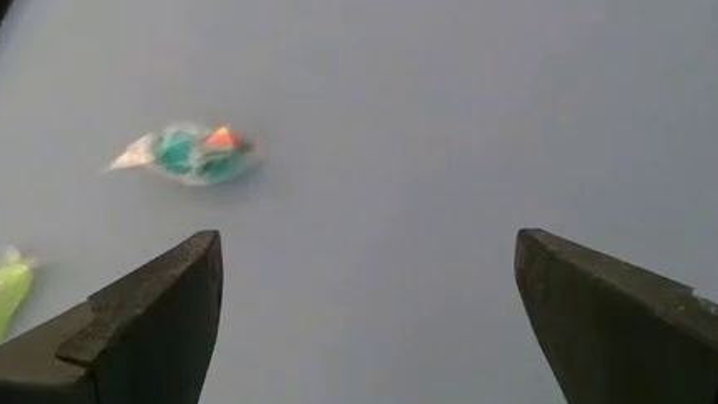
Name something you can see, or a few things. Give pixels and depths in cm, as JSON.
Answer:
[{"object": "tiny teal wrapped candy", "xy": [183, 153], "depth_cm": 22.5}]

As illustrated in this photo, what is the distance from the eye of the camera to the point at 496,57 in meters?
0.21

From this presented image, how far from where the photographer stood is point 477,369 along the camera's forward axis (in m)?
0.18

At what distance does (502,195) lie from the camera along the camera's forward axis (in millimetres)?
192

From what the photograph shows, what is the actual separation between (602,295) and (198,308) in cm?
6.4

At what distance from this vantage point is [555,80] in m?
0.20

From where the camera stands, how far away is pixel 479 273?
0.610 feet

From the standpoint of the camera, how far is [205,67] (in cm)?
26.5

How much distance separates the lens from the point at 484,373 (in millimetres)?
175

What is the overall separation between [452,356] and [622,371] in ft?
0.34

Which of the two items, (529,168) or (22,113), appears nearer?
(529,168)

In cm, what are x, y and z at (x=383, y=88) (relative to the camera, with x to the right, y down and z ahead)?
(1.0, -4.7, 22.3)

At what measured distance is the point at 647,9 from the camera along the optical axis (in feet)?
0.64

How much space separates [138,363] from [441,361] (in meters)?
0.13

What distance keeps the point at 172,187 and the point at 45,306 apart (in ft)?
0.28

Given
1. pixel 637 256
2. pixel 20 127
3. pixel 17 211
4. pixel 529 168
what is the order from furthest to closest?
pixel 20 127 → pixel 17 211 → pixel 529 168 → pixel 637 256

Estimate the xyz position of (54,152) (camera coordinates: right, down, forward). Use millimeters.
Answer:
(-170, -28, 286)
